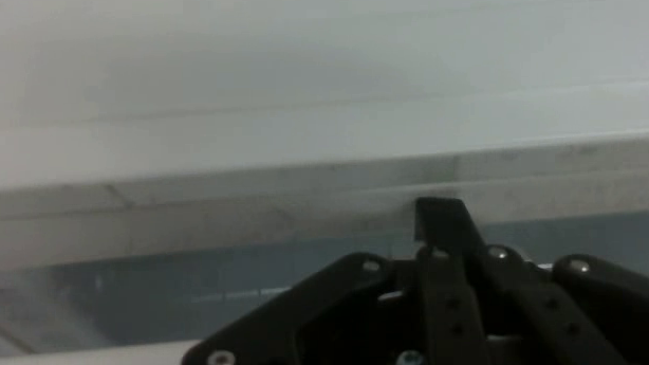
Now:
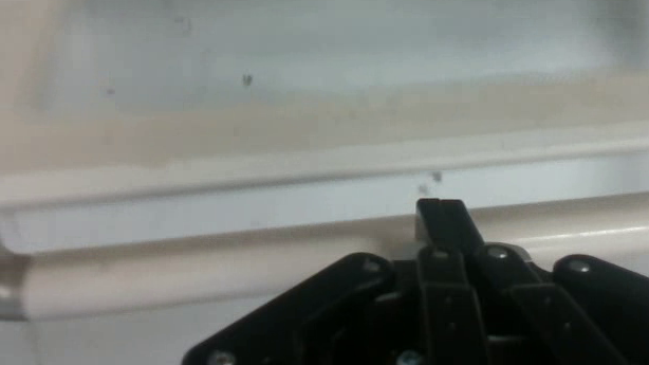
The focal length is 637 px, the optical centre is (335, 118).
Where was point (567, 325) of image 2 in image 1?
on the gripper
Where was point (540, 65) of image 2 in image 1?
out of view
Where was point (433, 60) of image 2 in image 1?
out of view
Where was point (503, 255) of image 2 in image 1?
on the gripper
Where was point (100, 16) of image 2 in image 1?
out of view
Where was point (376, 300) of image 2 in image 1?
moved
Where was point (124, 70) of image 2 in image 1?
out of view
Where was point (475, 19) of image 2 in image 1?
out of view
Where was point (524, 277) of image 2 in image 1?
on the gripper
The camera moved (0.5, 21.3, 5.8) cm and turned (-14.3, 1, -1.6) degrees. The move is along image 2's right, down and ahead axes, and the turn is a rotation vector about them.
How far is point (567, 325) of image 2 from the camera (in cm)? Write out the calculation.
In image 1: it moves with the camera, so can't triangulate
Depth ≈ 10.4 cm
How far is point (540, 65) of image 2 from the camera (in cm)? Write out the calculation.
In image 1: out of view, so can't triangulate
Depth ≈ 36.8 cm
